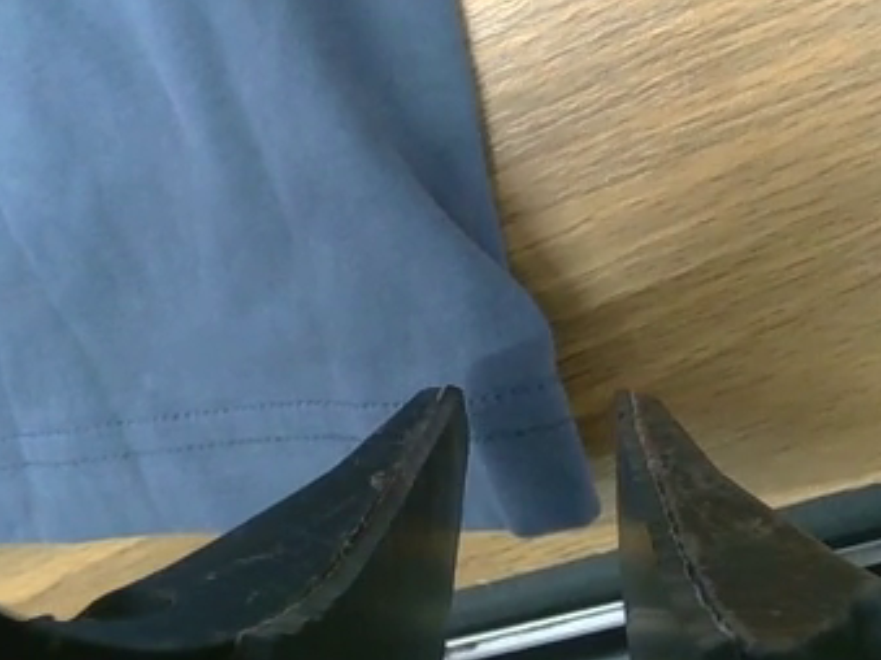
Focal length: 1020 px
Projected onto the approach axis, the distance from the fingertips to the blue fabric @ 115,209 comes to 4 centimeters.
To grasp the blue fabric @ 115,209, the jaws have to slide left.
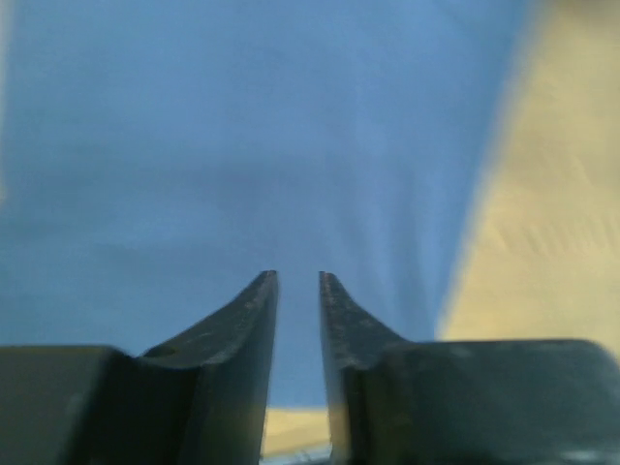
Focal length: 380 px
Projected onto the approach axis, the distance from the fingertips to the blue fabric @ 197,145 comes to 12 centimeters.
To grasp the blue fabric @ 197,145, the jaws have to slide left.
